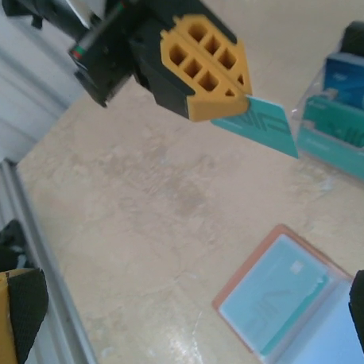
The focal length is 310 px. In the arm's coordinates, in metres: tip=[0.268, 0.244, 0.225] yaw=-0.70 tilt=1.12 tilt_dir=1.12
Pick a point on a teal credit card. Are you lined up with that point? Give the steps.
Teal credit card: pixel (285, 288)
Going straight down, the gripper lands at: (316, 343)
Offset right in the picture ≈ -0.018 m
Offset up in the picture ≈ 0.043 m
Picture right, in the arm's axes = (cos(yaw), sin(yaw)) = (cos(-0.70), sin(-0.70)) = (0.765, -0.644)
Picture up, in the arm's axes = (-sin(yaw), cos(yaw)) = (0.644, 0.765)
Move = offset right * picture right + offset up * picture up = -0.018 * (0.765, -0.644) + 0.043 * (0.644, 0.765) = (0.014, 0.044) m
New position = tip + move = (0.268, 0.244) + (0.014, 0.044) = (0.282, 0.288) m
Distance to move = sqrt(0.014^2 + 0.044^2) = 0.046 m
Lined up (within 0.02 m)? 0.046 >= 0.02, so no
